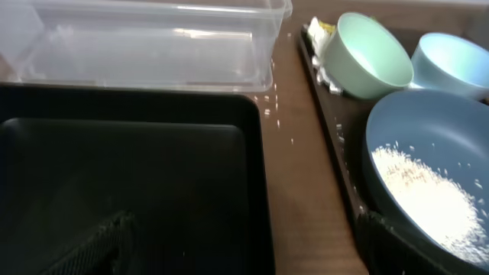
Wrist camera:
The black tray seen at 151,153 lands on which side, right or left, if the image is flipped side-to-side? -> Right
Should a person facing the camera turn left to look at the black tray seen at 151,153? -> No
